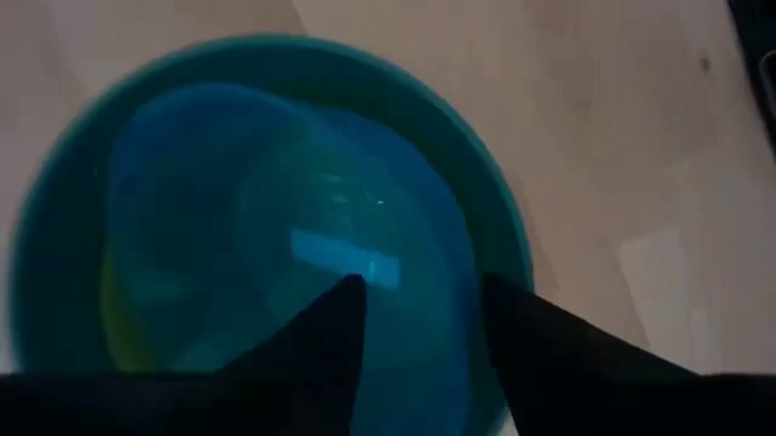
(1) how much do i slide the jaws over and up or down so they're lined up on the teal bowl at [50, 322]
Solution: 11.3 cm left, then 1.3 cm down
